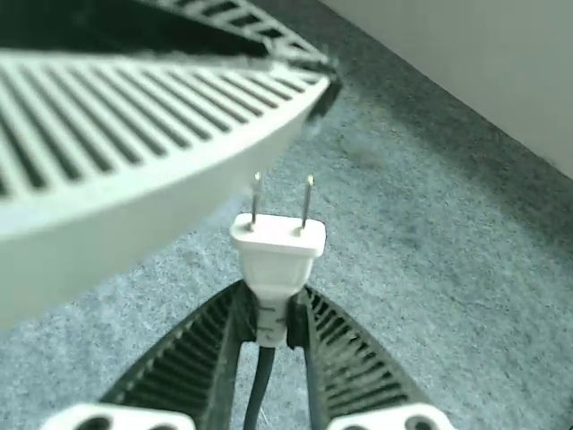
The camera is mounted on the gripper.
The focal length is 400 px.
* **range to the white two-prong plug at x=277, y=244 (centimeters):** 10.0
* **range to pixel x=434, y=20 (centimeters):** 43.4
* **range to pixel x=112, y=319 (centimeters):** 21.5
